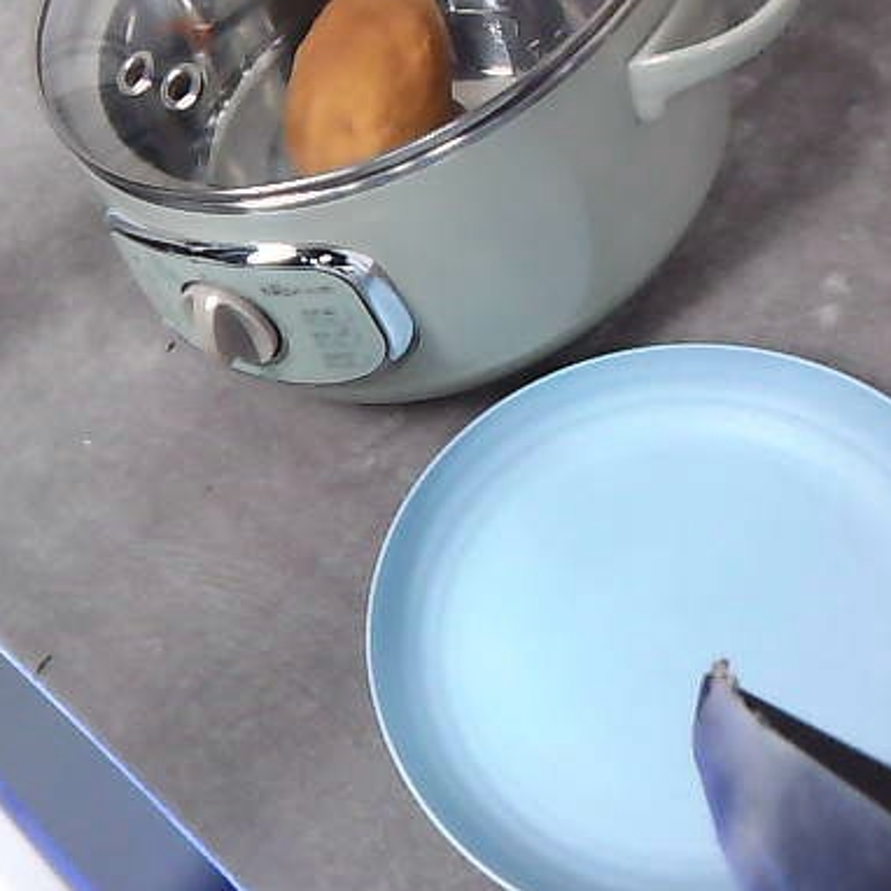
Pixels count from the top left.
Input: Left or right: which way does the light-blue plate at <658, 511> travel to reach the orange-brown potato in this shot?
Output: left
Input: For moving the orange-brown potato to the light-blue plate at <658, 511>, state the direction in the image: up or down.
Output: down
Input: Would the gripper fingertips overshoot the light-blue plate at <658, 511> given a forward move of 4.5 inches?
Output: no
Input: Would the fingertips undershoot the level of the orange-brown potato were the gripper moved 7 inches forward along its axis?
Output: yes
